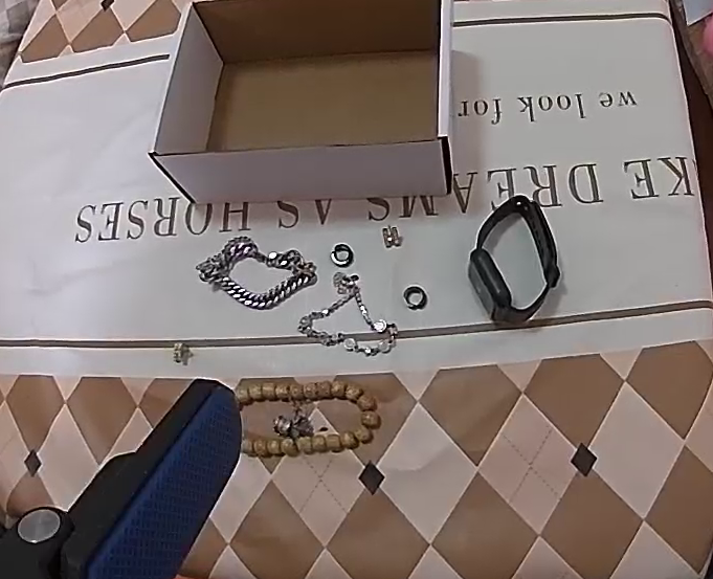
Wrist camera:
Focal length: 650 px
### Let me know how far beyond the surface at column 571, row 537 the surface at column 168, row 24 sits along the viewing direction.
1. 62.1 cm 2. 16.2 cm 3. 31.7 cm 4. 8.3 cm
2.

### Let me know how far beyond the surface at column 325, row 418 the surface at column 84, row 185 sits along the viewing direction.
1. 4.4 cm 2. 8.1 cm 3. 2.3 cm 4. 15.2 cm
2.

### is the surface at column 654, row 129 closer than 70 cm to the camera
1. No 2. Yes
2.

